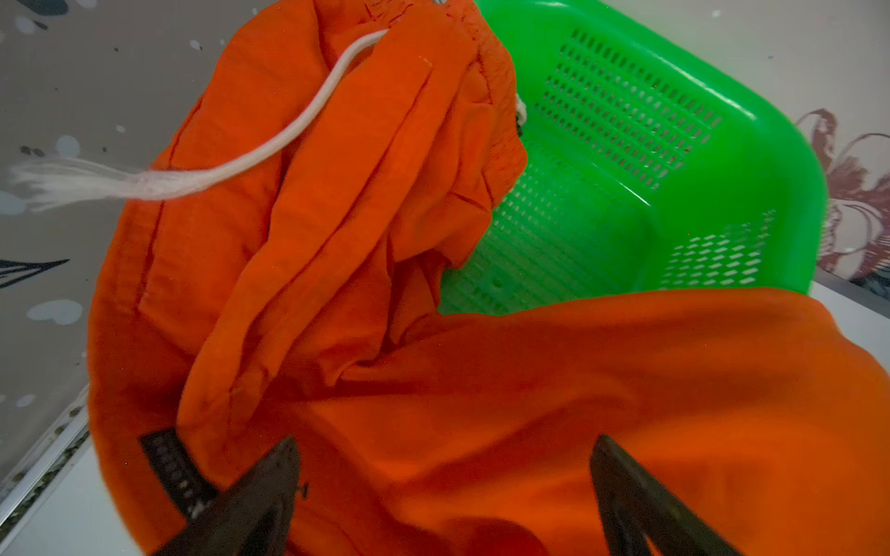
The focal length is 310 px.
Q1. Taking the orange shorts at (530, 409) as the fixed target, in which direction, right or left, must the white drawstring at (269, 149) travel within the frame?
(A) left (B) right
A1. (B) right

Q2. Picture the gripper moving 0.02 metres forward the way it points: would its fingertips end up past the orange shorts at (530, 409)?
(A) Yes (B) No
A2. (B) No

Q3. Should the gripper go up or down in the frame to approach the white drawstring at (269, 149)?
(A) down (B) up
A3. (B) up

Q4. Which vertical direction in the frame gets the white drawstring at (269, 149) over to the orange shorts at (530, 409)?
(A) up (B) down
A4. (B) down

